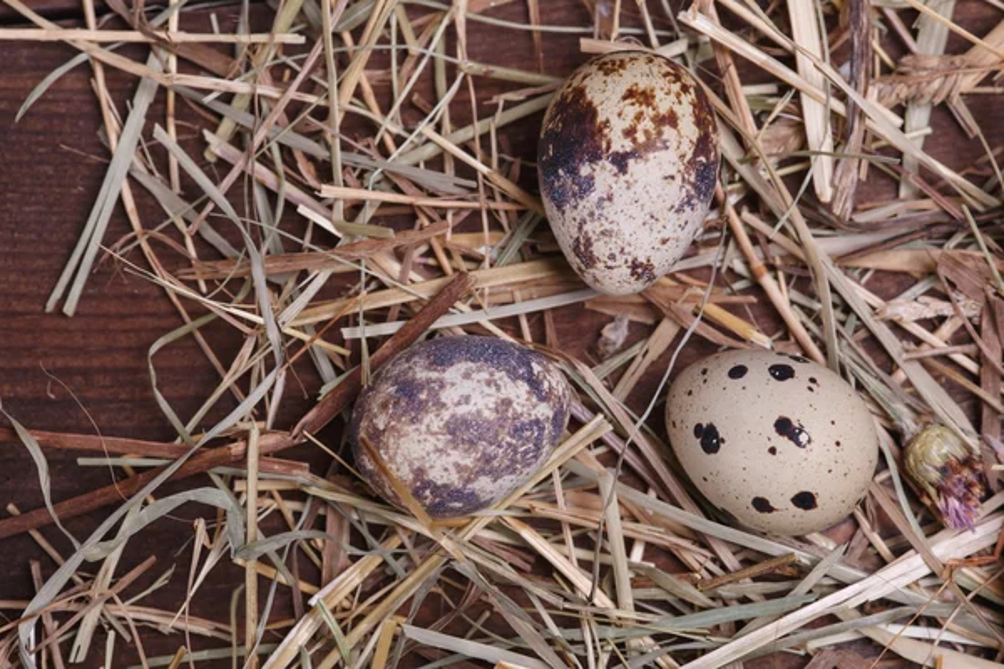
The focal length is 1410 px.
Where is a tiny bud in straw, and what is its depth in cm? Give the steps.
Position in the image: (946, 474)
Edges: (924, 428), (971, 529)
Span in the image = √((971 - 924)² + (529 - 428)²) = 111 px
Actual span ≈ 1.6 cm
Depth = focal length · actual span / span in the image = 1410 · 1.6 / 111 = 20.3 cm
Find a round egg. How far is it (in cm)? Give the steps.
Position in the image: (628, 168)
Edges: (616, 293), (638, 52)
Span in the image = √((638 - 616)² + (293 - 52)²) = 242 px
Actual span ≈ 3.4 cm
Depth = focal length · actual span / span in the image = 1410 · 3.4 / 242 = 19.8 cm
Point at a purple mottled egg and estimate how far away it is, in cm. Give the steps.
Position in the image: (459, 422)
Edges: (353, 452), (569, 390)
Span in the image = √((569 - 353)² + (452 - 390)²) = 225 px
Actual span ≈ 3.2 cm
Depth = focal length · actual span / span in the image = 1410 · 3.2 / 225 = 20.1 cm
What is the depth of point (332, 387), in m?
0.21
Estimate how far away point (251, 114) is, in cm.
21.6
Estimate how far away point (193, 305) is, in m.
0.22
